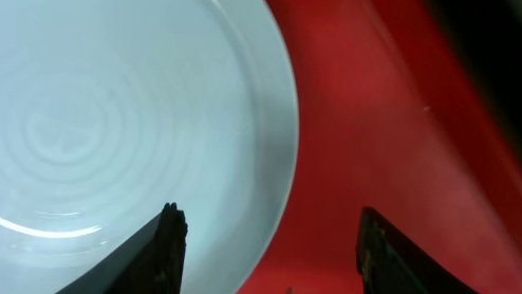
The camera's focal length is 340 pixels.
<question>What is the distance that the fingertips are from the white plate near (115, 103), in inches? Tell me briefly.</question>
<answer>3.4 inches, roughly.</answer>
